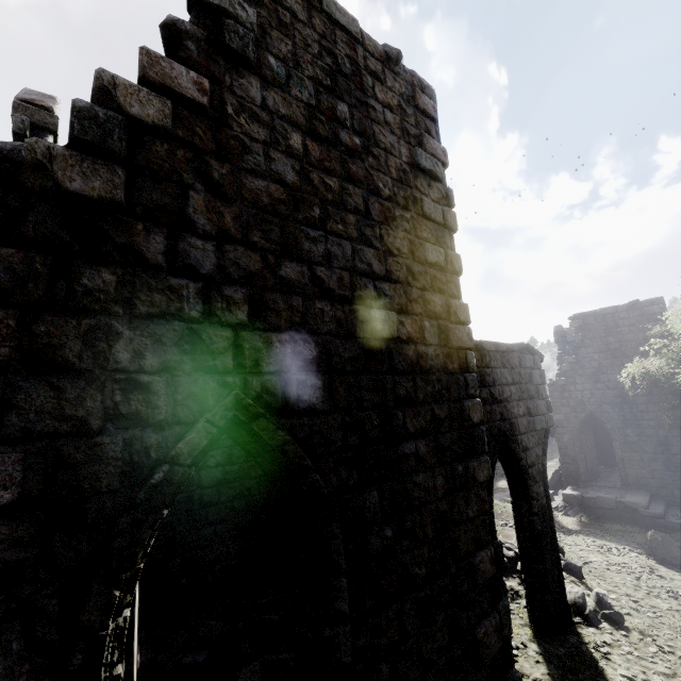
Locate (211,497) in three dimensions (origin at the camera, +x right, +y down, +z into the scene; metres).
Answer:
(-2.99, 3.63, 7.88)

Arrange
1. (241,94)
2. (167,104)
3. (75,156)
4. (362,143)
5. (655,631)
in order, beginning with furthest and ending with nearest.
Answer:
(655,631), (362,143), (241,94), (167,104), (75,156)

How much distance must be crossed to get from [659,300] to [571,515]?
11.9 meters

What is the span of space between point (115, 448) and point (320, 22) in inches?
227

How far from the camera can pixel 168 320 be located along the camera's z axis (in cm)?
276

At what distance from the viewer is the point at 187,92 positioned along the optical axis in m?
3.18

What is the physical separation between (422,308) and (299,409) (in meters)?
2.56

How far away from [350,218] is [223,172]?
5.36 feet

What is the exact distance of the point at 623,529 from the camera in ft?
49.0

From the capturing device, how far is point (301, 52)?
4328 mm

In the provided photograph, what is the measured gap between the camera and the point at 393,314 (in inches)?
173

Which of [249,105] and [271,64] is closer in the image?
[249,105]

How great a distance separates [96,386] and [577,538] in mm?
17800

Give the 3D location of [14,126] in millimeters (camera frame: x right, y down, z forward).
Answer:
(-5174, -3402, 5402)

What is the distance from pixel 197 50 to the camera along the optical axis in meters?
3.38

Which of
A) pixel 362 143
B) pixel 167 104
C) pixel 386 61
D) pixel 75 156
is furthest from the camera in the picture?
pixel 386 61

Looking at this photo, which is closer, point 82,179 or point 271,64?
point 82,179

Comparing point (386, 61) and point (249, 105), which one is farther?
point (386, 61)

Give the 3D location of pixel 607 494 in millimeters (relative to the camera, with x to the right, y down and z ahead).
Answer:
(13724, 7916, 17531)

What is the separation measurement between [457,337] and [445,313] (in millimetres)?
422

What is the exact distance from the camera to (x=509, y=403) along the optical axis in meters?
8.47

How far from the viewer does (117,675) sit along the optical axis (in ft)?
7.52

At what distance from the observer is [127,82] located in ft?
9.28
